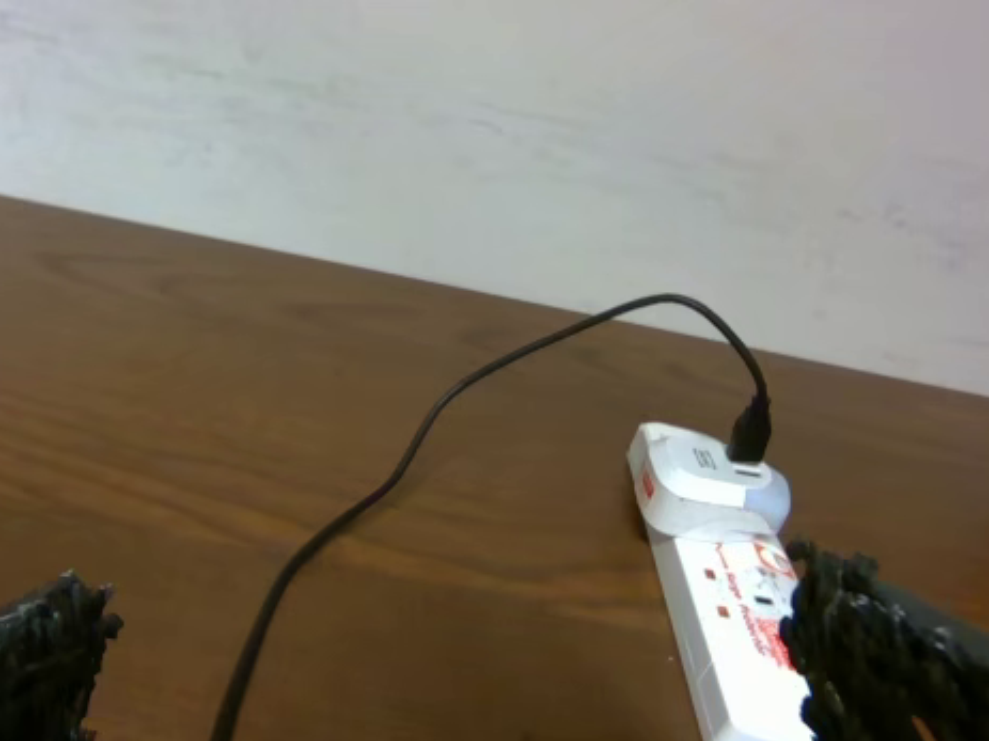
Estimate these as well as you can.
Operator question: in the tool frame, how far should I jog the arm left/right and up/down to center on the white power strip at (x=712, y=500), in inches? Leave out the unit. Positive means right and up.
(5.2, -4.6)
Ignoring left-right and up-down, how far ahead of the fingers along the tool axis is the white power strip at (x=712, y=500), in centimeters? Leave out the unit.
20.3
